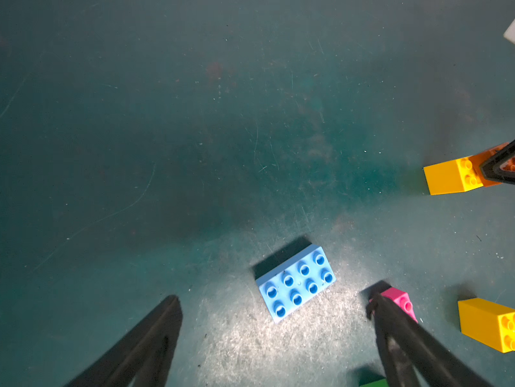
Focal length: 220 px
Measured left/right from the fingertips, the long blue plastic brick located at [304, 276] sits 0.9 in to the right.
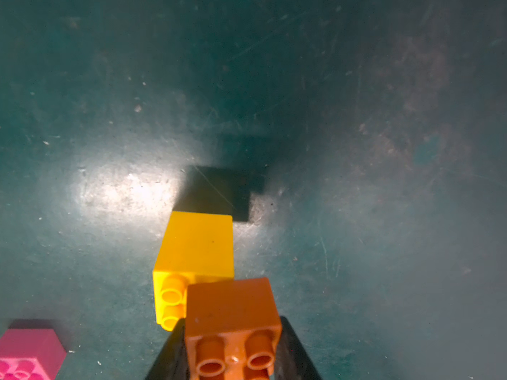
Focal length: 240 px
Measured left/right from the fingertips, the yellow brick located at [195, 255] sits 0.5 in to the left.
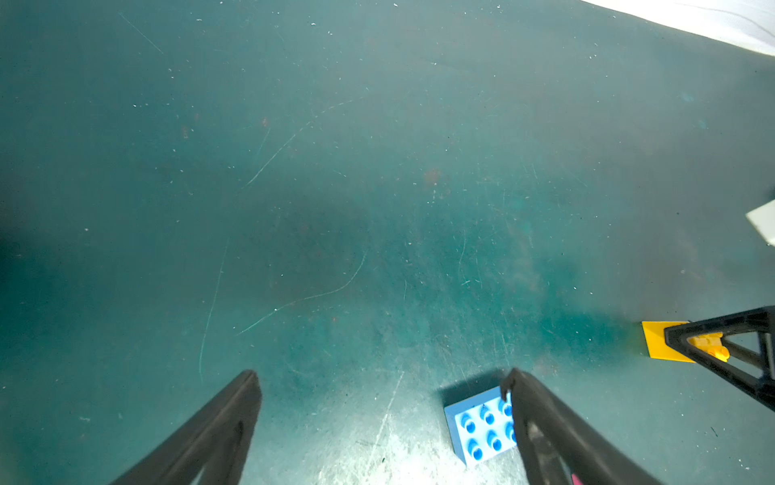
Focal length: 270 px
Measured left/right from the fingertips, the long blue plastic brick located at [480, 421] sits 2.7 in to the right.
